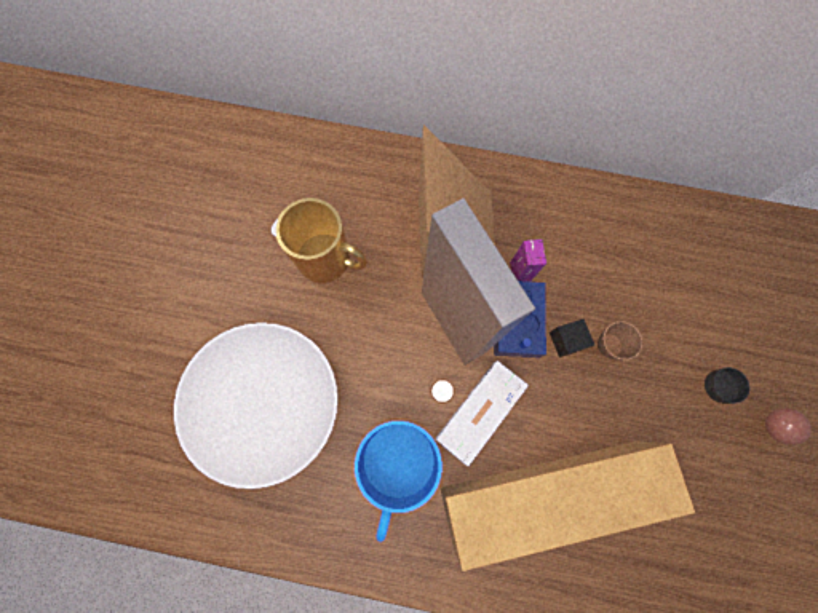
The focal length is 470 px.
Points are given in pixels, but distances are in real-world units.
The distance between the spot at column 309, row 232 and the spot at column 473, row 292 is 303 mm.
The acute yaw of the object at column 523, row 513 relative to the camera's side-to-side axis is 12°.
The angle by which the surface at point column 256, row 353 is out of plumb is 58°.
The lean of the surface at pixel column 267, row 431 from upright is 89°.
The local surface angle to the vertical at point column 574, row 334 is 90°.
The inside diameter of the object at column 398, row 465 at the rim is 84 mm.
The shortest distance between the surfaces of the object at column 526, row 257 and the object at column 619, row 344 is 105 mm.
